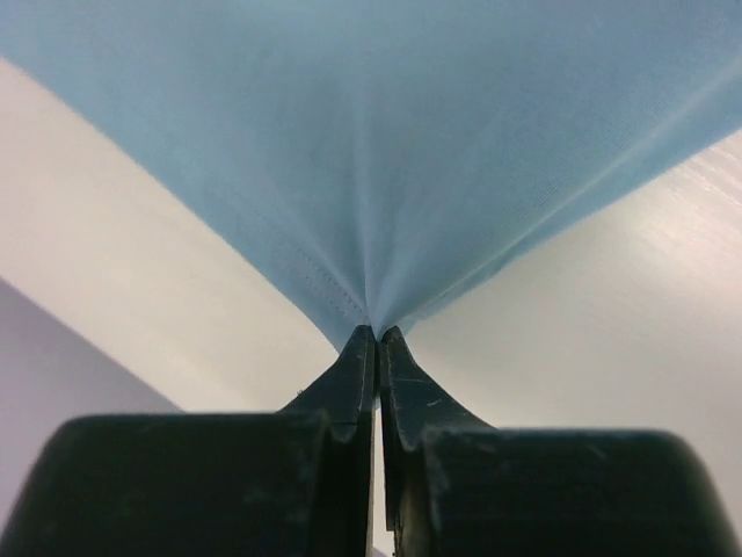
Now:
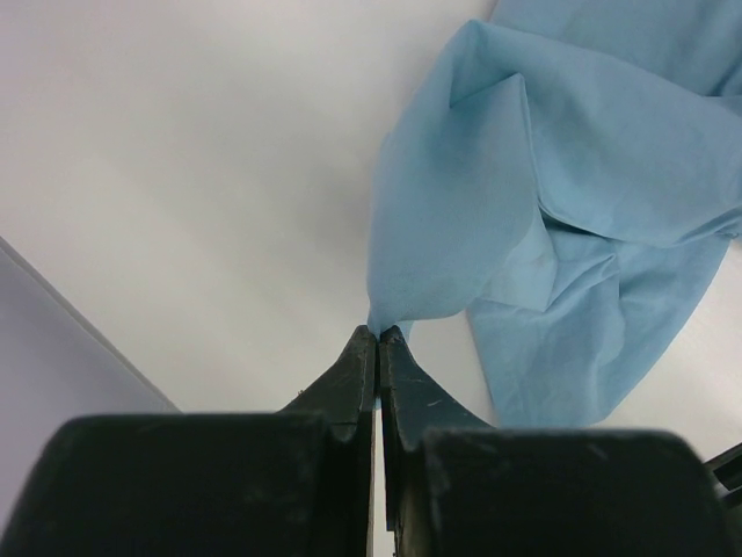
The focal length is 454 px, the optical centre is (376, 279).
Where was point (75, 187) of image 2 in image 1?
[23, 214]
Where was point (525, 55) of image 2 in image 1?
out of view
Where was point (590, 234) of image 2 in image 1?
out of view
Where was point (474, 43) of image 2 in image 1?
out of view
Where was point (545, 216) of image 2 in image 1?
out of view
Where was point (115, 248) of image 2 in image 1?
[100, 285]
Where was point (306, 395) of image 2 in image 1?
on the gripper
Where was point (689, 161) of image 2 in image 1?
out of view
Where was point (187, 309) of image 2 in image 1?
[208, 353]
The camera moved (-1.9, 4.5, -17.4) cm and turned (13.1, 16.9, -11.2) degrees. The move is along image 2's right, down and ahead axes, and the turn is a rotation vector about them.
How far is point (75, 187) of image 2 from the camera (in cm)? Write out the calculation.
Match in image 1: (23, 214)
Lens distortion: small
Without the rotation = (23, 214) rotated by (-13.1, -16.9, 11.2) degrees = (-229, 209)
Parallax in x = -229 - 75 = -304 px
Pixels from centre = -229 - 376 = -605 px
Depth = (focal length × move right - pixels from centre × move ahead) / parallax = (454 × (-1.9) - (-605) × (-17.4)) / (-304) = (-862.6 - 10527) / (-304) = -11389.6 / (-304) = 37.5 cm
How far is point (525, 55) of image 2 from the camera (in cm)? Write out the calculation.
Match in image 1: out of view, so can't triangulate
Estimated depth ≈ 23.3 cm
